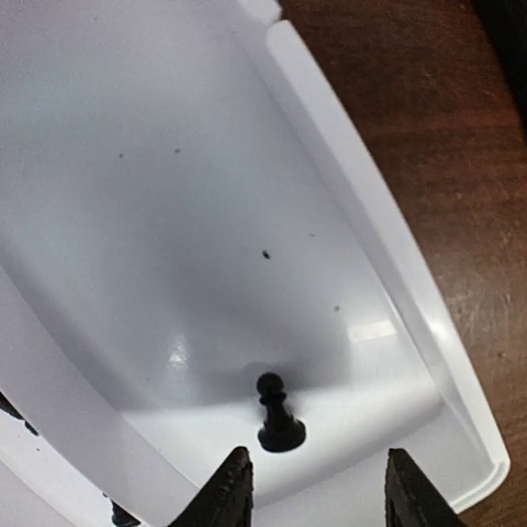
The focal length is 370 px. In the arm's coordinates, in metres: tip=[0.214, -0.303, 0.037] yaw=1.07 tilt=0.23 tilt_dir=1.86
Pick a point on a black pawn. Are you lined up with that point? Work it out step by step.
Black pawn: at (282, 434)
Where the gripper would land: (307, 411)
Offset right in the image: about -0.008 m
Offset up in the image: about -0.001 m
Image right, in the arm's axes = (cos(yaw), sin(yaw)) = (cos(1.07), sin(1.07)) = (0.480, 0.877)
Image up, in the arm's axes = (-sin(yaw), cos(yaw)) = (-0.877, 0.480)
Move = offset right * image right + offset up * image up = -0.008 * (0.480, 0.877) + (-0.001) * (-0.877, 0.480) = (-0.003, -0.007) m
Goal = tip + move = (0.214, -0.303) + (-0.003, -0.007) = (0.211, -0.310) m
Distance to move = sqrt((-0.003)^2 + (-0.007)^2) = 0.008 m
Lined up (within 0.02 m)? 0.008 < 0.02, so yes
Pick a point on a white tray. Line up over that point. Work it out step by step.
White tray: at (180, 225)
Where the gripper would land: (307, 411)
Offset right in the image: about -0.035 m
Offset up in the image: about 0.063 m
Image right, in the arm's axes = (cos(yaw), sin(yaw)) = (cos(1.07), sin(1.07)) = (0.480, 0.877)
Image up, in the arm's axes = (-sin(yaw), cos(yaw)) = (-0.877, 0.480)
Move = offset right * image right + offset up * image up = -0.035 * (0.480, 0.877) + 0.063 * (-0.877, 0.480) = (-0.072, 0.000) m
Goal = tip + move = (0.214, -0.303) + (-0.072, 0.000) = (0.142, -0.303) m
Distance to move = sqrt((-0.072)^2 + 0.000^2) = 0.072 m
Lined up before the move (within 0.02 m)? 0.072 >= 0.02, so no
